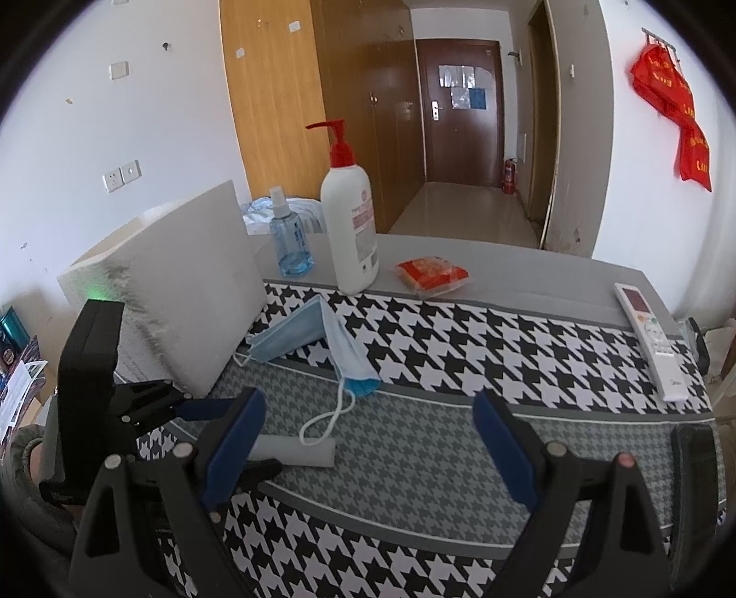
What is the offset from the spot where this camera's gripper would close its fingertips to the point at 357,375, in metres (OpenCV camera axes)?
(-0.010, 0.012, 0.086)

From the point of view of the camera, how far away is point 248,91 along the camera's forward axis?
1052 mm

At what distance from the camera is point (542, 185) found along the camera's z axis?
6.582ft

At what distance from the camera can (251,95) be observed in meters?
1.067

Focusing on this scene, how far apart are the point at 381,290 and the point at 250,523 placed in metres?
0.278

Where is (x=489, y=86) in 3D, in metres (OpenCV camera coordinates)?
(1.437, -2.698, 2.301)

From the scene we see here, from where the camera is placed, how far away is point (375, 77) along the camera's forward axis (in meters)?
1.472

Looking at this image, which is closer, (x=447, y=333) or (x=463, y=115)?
(x=447, y=333)

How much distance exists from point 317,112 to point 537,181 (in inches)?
79.60

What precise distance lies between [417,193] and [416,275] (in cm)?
307.6

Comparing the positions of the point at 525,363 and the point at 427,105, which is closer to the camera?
the point at 525,363

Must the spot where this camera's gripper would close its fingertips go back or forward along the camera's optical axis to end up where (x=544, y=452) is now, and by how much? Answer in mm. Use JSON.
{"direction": "back", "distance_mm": 64}

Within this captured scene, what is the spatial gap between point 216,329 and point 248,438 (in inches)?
7.48

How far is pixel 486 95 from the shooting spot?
2.395 meters

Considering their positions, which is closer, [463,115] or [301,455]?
[301,455]

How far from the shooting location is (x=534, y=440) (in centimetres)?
7.2

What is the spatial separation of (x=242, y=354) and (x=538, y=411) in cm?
28.7

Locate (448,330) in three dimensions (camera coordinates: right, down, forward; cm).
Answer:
(7.9, 1.7, 27.3)

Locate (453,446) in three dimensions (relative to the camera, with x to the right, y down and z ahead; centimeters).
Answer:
(6.1, 9.6, 18.0)

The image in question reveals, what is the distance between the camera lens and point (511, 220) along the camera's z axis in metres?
2.284

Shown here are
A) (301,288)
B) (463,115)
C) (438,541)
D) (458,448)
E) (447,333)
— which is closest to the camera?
(438,541)

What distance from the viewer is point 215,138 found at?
1120mm

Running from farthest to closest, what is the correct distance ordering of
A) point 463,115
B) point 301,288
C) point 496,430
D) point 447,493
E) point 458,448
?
point 463,115 > point 301,288 > point 458,448 > point 447,493 > point 496,430

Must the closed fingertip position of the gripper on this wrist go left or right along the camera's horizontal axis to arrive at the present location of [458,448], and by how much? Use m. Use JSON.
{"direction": "right", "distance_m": 0.063}

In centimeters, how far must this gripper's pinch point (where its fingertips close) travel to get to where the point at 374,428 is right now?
8.7

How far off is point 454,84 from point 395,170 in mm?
1746

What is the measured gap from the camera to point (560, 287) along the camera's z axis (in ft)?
0.990
